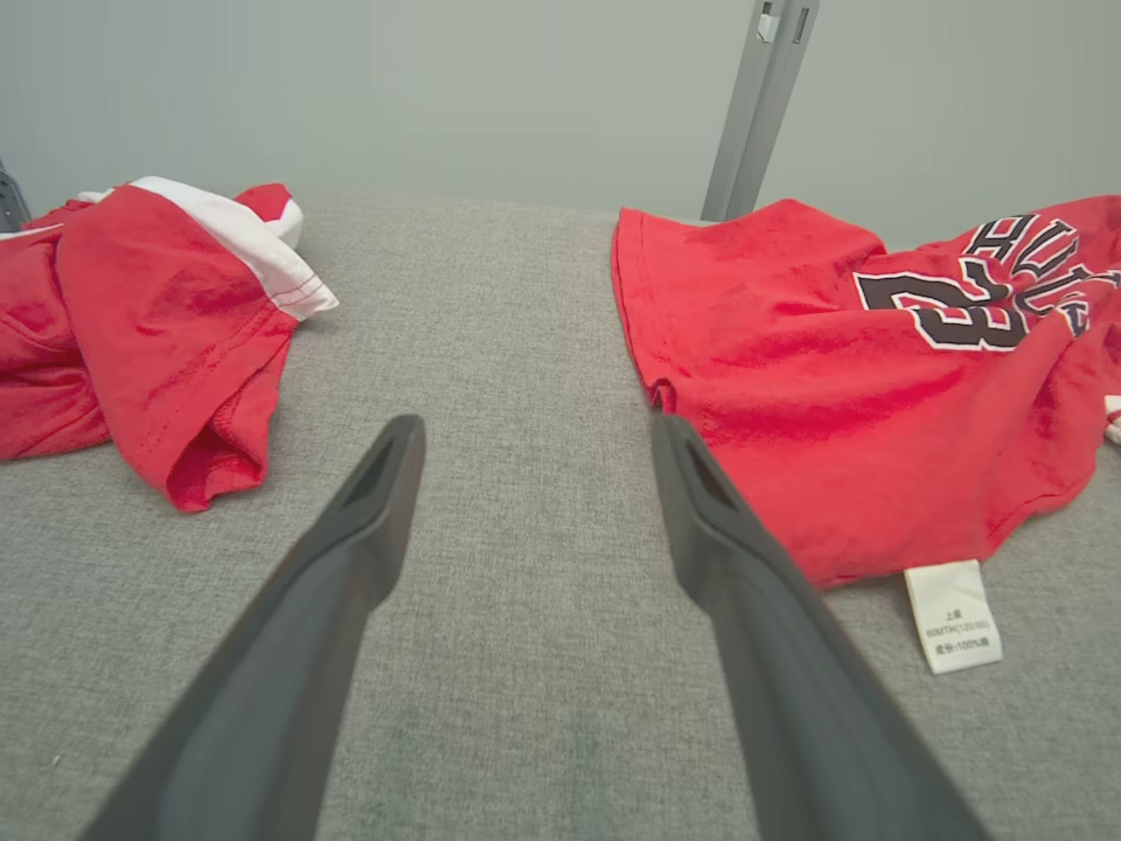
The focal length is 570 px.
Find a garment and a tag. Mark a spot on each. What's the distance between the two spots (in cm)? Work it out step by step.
Garment: pixel (92, 328), depth ≈ 20.6 cm
Tag: pixel (948, 599), depth ≈ 17.5 cm
Difference in the image plane ≈ 30.7 cm
Depth difference = 20.6 - 17.5 = 3.1 cm
Total distance = √(difference in the image plane² + depth difference²) = √(30.7² + 3.1²) = 30.9 cm
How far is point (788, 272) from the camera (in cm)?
30.4
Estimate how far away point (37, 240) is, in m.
0.26
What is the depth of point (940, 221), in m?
0.74
